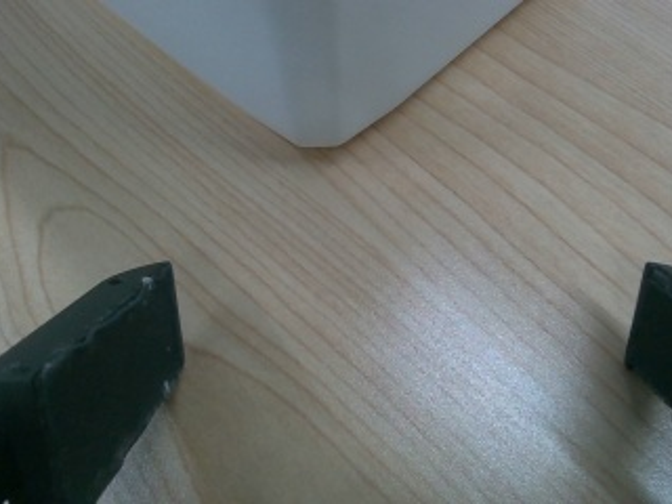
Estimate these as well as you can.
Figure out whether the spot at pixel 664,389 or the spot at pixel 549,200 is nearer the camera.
spot at pixel 664,389
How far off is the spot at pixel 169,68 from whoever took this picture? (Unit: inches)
5.4
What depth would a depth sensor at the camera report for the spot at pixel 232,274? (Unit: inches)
4.2
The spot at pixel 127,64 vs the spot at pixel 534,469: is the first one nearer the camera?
No
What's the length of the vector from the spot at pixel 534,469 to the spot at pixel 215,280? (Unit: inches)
3.0
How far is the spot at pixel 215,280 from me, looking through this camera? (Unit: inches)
4.2
